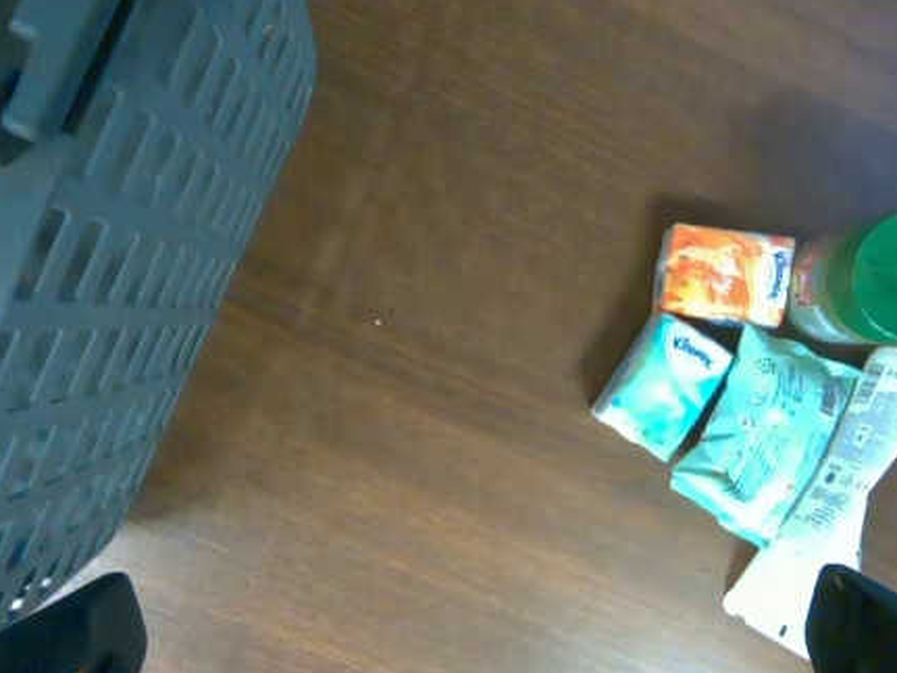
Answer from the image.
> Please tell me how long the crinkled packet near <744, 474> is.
11.3 centimeters
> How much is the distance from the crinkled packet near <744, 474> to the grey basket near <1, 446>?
34.7 centimeters
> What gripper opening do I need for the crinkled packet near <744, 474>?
6.4 centimeters
